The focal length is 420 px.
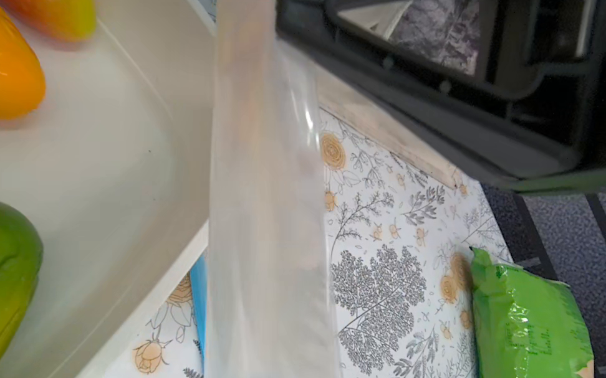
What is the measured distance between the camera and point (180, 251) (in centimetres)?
20.5

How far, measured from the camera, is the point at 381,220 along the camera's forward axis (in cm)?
45.3

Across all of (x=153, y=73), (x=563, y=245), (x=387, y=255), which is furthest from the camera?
(x=563, y=245)

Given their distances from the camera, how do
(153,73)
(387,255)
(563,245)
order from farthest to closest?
(563,245) > (387,255) > (153,73)

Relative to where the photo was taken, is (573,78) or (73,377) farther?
(73,377)

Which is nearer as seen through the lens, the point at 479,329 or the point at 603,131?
the point at 603,131

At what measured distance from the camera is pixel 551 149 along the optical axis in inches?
4.23

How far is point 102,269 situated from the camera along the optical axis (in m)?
0.248

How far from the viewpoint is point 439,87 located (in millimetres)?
116

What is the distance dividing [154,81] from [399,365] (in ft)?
1.023

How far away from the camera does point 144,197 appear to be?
283mm

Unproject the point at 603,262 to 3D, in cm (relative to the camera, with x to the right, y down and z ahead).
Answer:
(40.9, 9.9, 60.9)

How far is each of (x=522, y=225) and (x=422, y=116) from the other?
62.6 cm

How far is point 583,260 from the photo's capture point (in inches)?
24.57

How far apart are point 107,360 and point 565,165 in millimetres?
168

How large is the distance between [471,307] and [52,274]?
44.4cm

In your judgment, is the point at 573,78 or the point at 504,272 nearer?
the point at 573,78

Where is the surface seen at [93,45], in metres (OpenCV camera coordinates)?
(-0.147, -0.092, 0.297)

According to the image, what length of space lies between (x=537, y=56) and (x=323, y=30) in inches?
2.12

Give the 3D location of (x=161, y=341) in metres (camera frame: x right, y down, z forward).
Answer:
(-0.092, 0.093, 0.255)

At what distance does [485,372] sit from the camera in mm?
449

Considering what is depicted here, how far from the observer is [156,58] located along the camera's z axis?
29.5cm

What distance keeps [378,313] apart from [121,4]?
1.035 ft
